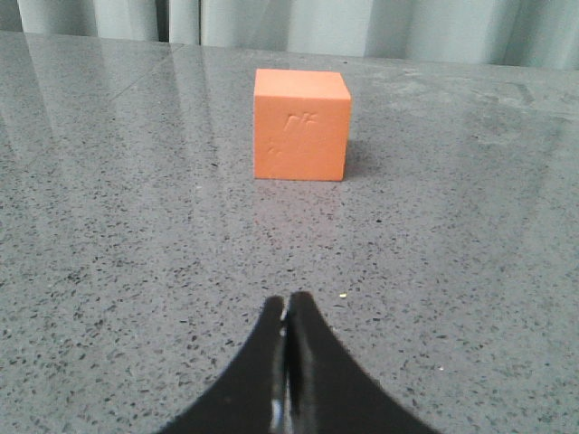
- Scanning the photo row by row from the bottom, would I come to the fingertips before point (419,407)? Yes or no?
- no
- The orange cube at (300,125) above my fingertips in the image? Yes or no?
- yes
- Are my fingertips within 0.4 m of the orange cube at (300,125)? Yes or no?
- yes
